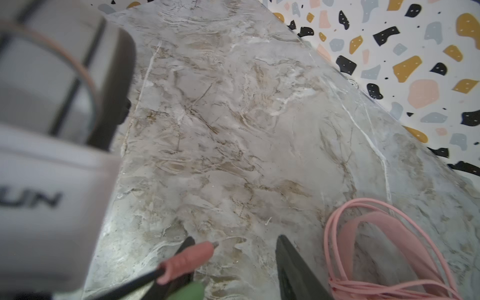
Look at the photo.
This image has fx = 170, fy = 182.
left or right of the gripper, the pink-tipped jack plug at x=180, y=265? left
